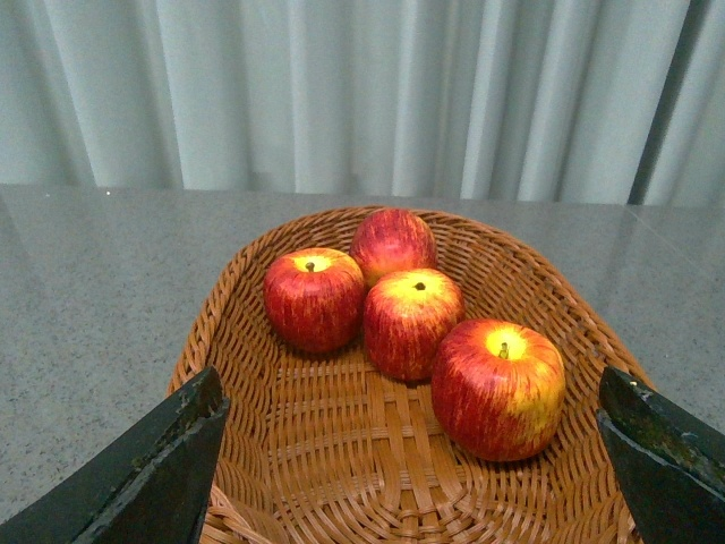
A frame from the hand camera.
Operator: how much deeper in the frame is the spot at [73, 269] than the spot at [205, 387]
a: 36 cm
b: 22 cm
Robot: a: 36 cm
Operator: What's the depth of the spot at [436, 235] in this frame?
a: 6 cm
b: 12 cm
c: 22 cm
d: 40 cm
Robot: d: 40 cm
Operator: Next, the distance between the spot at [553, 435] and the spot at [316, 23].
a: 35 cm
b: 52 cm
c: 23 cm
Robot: b: 52 cm
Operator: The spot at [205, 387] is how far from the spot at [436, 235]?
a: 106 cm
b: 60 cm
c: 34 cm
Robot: c: 34 cm
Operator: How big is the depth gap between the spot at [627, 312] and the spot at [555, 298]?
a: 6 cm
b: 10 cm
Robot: b: 10 cm
